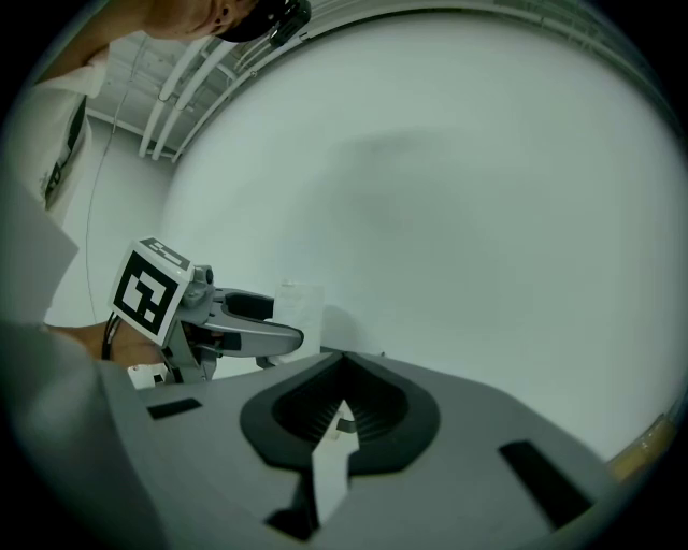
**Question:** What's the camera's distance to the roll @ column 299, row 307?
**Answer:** 7.0 in.

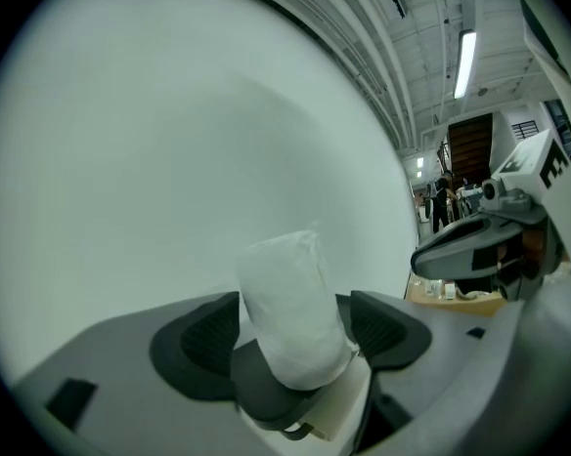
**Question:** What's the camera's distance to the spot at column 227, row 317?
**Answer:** 2.7 in.

